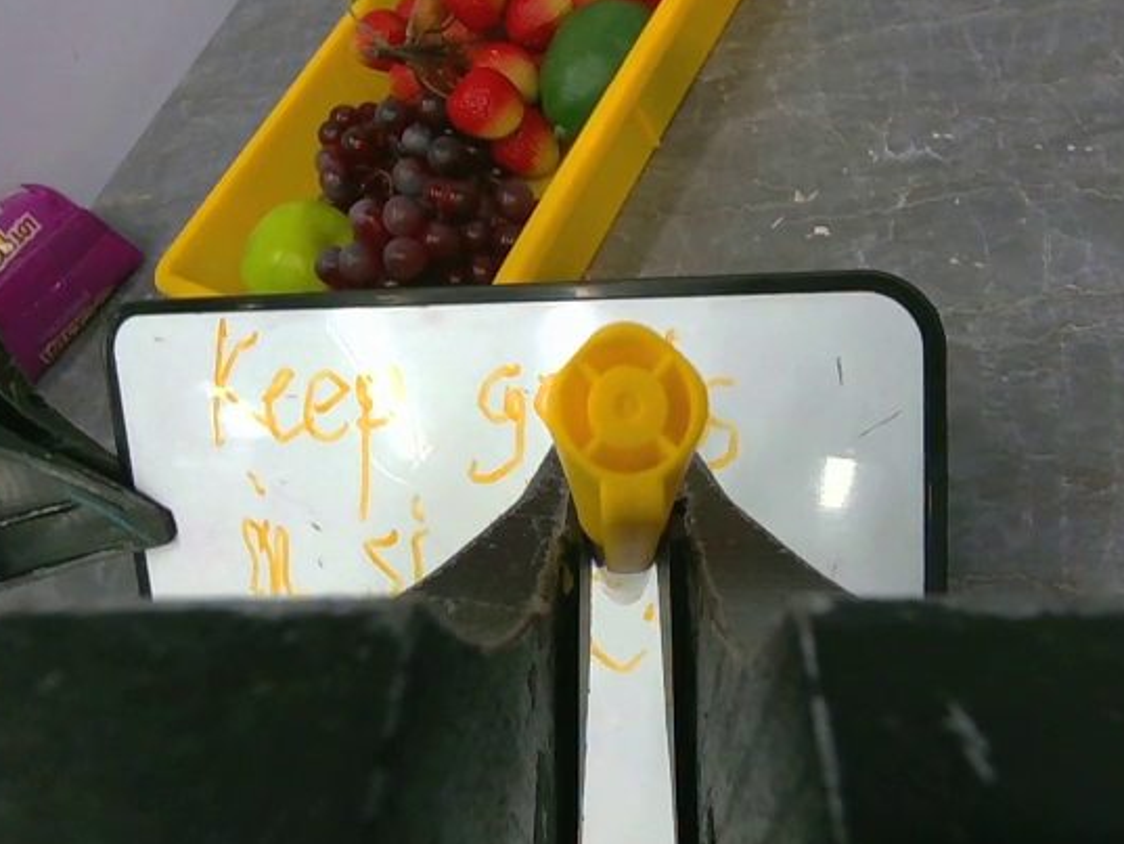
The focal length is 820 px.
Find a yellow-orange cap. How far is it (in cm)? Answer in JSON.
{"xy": [628, 405], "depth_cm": 7.2}
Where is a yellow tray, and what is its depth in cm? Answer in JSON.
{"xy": [587, 193], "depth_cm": 41.0}
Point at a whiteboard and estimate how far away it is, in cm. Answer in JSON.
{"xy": [331, 440], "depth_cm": 27.8}
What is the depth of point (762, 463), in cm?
22.7
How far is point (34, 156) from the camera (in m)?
0.689
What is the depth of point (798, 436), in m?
0.223
